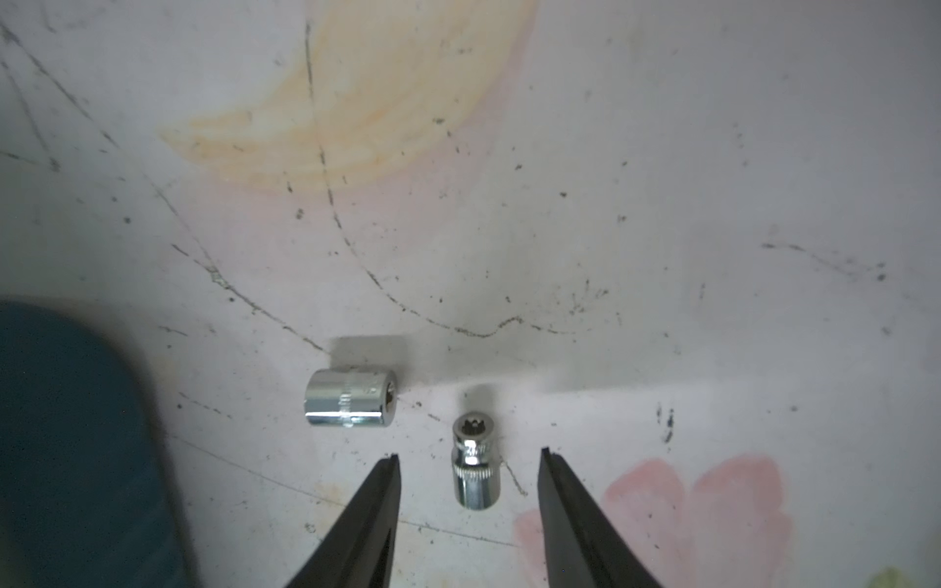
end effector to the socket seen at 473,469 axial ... 0.010 metres.
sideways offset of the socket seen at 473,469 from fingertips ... 0.002 metres to the right.
